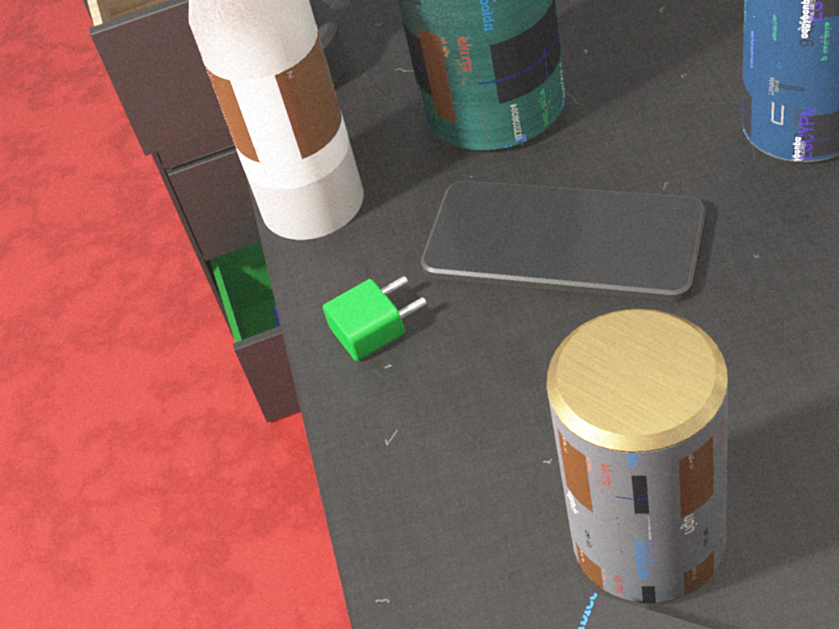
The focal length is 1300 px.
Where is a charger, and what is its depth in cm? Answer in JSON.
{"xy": [368, 317], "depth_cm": 65.3}
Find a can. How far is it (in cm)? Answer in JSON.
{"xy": [642, 451], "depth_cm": 46.0}
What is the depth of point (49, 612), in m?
1.55
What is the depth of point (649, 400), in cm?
46.8
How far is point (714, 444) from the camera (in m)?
0.48
